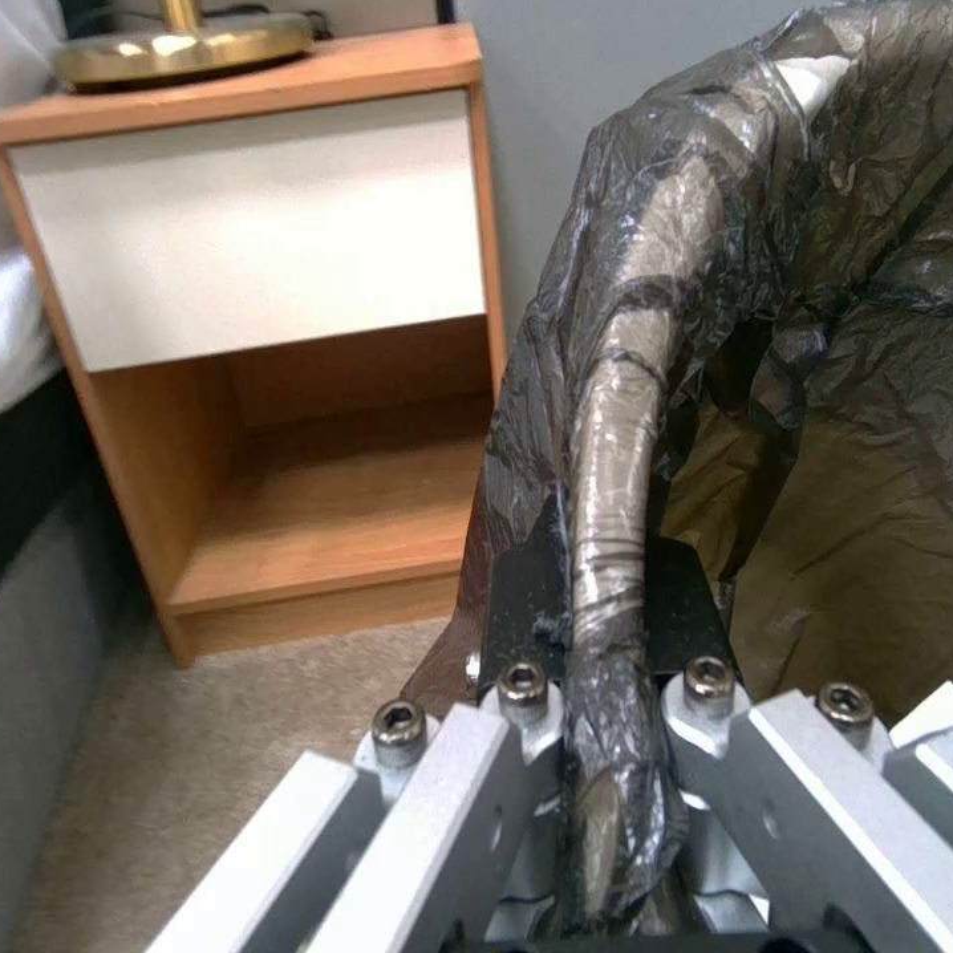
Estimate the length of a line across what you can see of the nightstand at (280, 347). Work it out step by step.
True size ≈ 38.9 cm
Opposite edges: (77, 388), (500, 305)
Size in the image = sqrt((500 - 77)^2 + (388 - 305)^2) = 431 px
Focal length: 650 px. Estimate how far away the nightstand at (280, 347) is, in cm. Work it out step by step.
Depth = focal length * true size / size in the image = 650 * 38.9 / 431 = 58.7 cm
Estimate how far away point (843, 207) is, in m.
0.175
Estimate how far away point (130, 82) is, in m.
0.562
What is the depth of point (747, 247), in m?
0.150
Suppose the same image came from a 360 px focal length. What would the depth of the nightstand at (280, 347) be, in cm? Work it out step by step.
Depth = focal length * true size / size in the image = 360 * 38.9 / 431 = 32.5 cm
